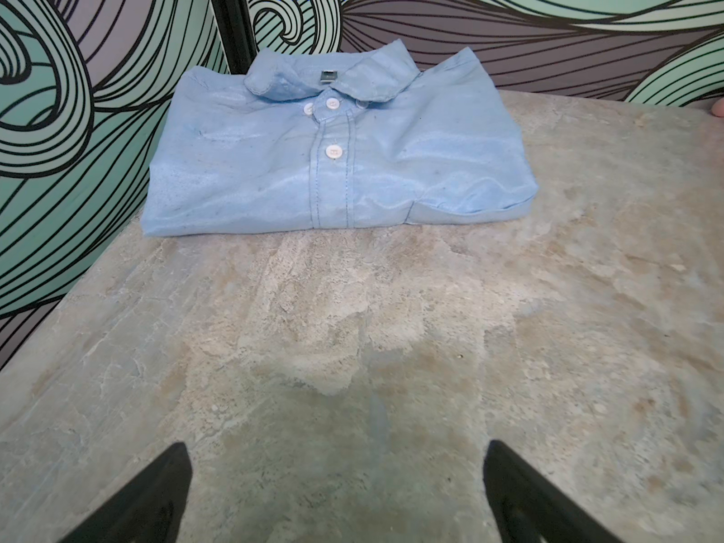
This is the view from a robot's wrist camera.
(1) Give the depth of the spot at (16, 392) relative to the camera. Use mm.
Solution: Roughly 153 mm from the viewpoint.
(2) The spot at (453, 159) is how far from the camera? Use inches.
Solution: Approximately 8.6 in.
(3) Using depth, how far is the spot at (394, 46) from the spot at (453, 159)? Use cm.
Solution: 15.4 cm
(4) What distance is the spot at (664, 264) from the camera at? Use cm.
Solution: That's 22.1 cm.
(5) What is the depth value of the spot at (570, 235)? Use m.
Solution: Close to 0.234 m.
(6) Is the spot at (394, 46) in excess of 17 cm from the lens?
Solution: Yes.
